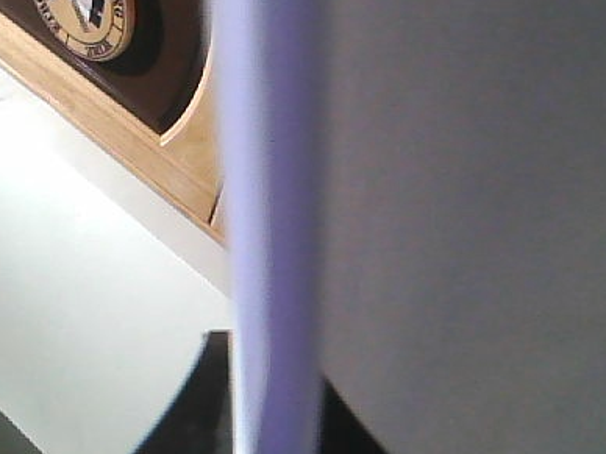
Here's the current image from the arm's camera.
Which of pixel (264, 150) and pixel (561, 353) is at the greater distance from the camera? pixel (561, 353)
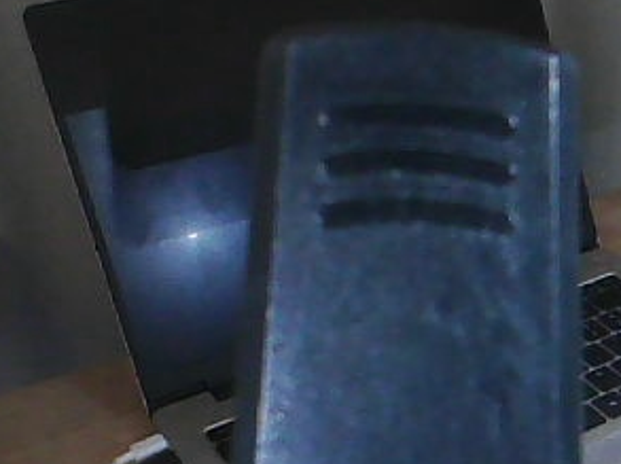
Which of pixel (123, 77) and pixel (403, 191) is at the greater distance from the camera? pixel (123, 77)
